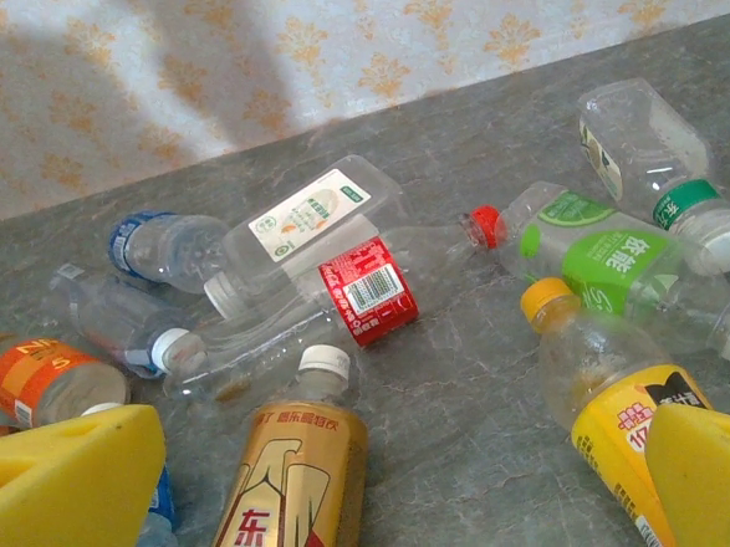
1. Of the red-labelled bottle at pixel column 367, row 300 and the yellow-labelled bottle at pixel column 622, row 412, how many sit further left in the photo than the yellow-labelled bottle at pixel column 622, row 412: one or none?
one
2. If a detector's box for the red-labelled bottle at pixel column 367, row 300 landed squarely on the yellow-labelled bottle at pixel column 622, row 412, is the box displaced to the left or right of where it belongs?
right
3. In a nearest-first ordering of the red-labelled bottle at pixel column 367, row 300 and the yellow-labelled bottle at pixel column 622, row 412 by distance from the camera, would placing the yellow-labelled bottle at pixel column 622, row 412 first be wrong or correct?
correct
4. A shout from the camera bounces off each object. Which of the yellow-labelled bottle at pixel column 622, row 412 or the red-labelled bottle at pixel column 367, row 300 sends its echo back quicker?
the yellow-labelled bottle
